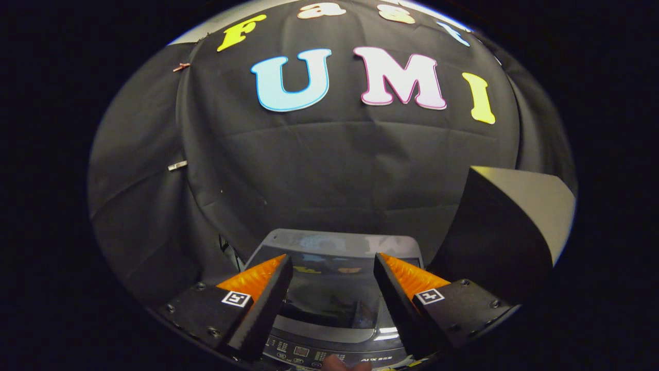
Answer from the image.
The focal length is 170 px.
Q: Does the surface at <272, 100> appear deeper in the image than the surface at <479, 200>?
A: yes
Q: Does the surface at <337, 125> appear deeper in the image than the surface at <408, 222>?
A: no
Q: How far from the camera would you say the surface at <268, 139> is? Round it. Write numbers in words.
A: fifty-nine centimetres
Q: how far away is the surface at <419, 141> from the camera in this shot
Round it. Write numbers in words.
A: fifty-five centimetres
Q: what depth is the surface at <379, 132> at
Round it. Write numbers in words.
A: fifty-six centimetres
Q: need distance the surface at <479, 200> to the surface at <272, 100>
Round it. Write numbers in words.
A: seventy centimetres
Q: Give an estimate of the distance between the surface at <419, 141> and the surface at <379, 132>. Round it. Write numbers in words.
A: sixteen centimetres
